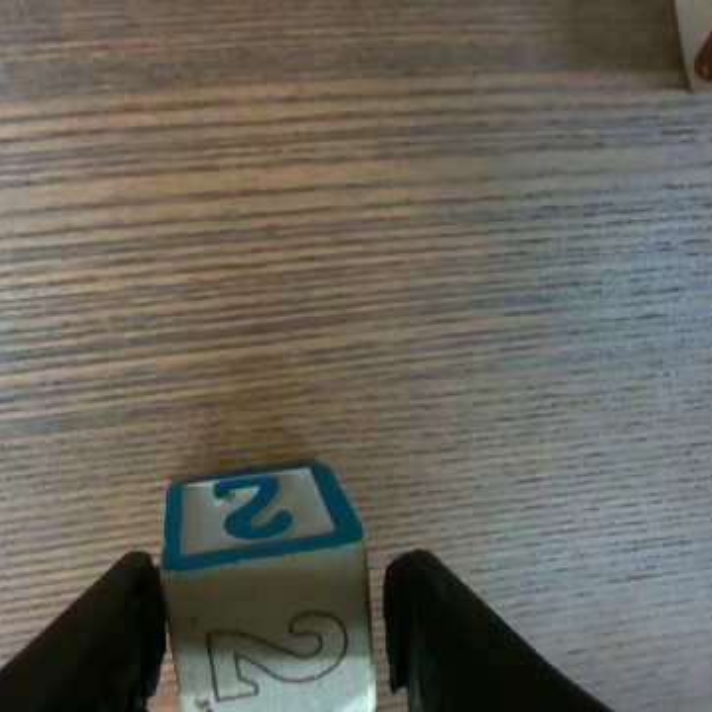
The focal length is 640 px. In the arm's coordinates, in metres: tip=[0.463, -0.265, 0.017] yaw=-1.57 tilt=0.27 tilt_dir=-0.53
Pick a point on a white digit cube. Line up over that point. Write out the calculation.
White digit cube: pixel (264, 566)
Going straight down, the gripper lands at: (279, 585)
Offset right in the image ≈ -0.003 m
Offset up in the image ≈ 0.006 m
Image right, in the arm's axes = (cos(yaw), sin(yaw)) = (cos(-1.57), sin(-1.57)) = (0.001, -1.000)
Image up, in the arm's axes = (-sin(yaw), cos(yaw)) = (1.000, 0.001)
Move = offset right × image right + offset up × image up = -0.003 × (0.001, -1.000) + 0.006 × (1.000, 0.001) = (0.006, 0.003) m
Goal = tip + move = (0.463, -0.265) + (0.006, 0.003) = (0.469, -0.262) m
Length of the move = √(0.006² + 0.003²) = 0.007 m
Already lined up (within 0.02 m)? 0.007 < 0.02, so yes
